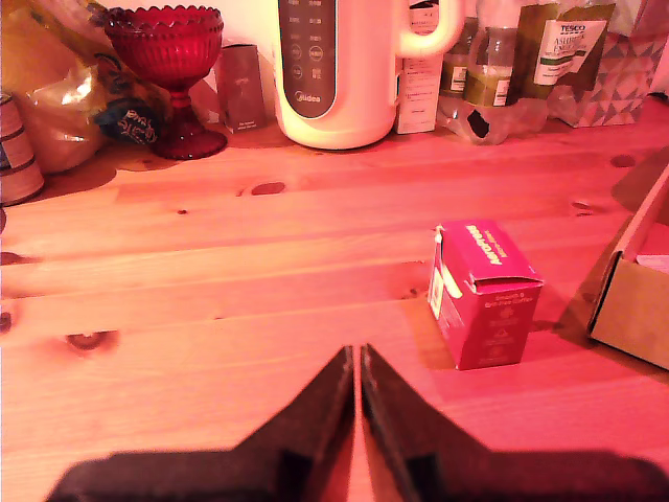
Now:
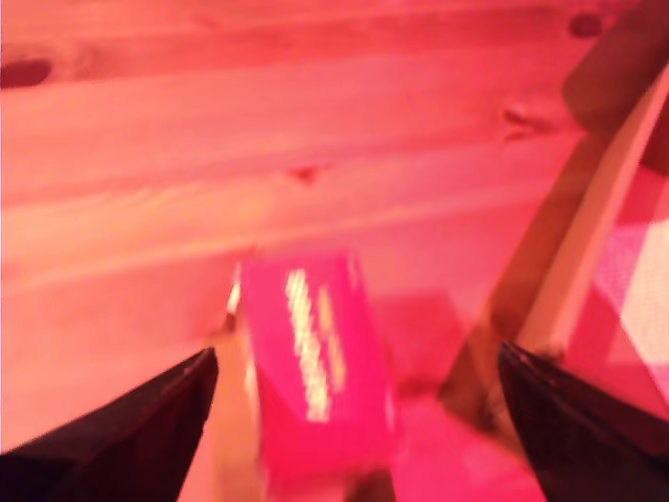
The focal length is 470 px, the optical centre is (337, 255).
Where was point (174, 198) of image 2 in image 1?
[367, 240]
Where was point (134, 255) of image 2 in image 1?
[350, 264]
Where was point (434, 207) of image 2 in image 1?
[533, 246]
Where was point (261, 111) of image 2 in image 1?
[411, 203]
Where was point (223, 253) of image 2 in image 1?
[402, 264]
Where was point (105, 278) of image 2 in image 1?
[336, 273]
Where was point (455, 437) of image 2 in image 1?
[567, 347]
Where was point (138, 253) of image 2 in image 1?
[352, 263]
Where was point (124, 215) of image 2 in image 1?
[341, 248]
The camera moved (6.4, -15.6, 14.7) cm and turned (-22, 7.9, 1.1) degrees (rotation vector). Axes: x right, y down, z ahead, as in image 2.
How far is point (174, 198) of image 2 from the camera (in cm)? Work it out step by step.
In image 1: (367, 240)
Lens distortion: small
Corrected for the turn = (367, 240) rotated by (22, -7.9, -1.1) degrees = (299, 47)
Disparity in y = 47 - 198 = -151 px
Pixels from centre = 47 - 255 = -208 px
Depth = (focal length * move down - pixels from centre * move ahead) / disparity = (470 * (-15.6) - (-208) * 14.7) / (-151) = (-7332 - (-3057.6)) / (-151) = -4274.4 / (-151) = 28.3 cm
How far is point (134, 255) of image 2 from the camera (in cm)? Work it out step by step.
In image 1: (350, 264)
Lens distortion: small
Corrected for the turn = (350, 264) rotated by (22, -7.9, -1.1) degrees = (281, 75)
Disparity in y = 75 - 255 = -180 px
Pixels from centre = 75 - 255 = -180 px
Depth = (focal length * move down - pixels from centre * move ahead) / disparity = (470 * (-15.6) - (-180) * 14.7) / (-180) = (-7332 - (-2646)) / (-180) = -4686 / (-180) = 26.0 cm
